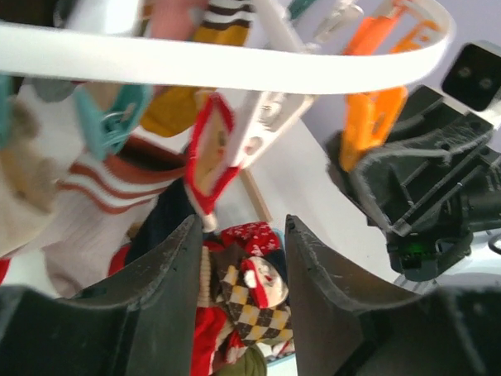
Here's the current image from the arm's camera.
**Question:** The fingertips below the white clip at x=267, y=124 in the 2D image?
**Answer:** Yes.

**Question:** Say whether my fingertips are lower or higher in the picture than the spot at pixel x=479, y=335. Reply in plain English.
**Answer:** The fingertips are higher in the picture.

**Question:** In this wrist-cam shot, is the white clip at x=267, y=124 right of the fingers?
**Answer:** yes

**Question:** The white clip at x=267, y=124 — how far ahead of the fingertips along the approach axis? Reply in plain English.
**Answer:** The remaining forward travel before the fingers are even with the white clip at x=267, y=124 is 2.8 inches.

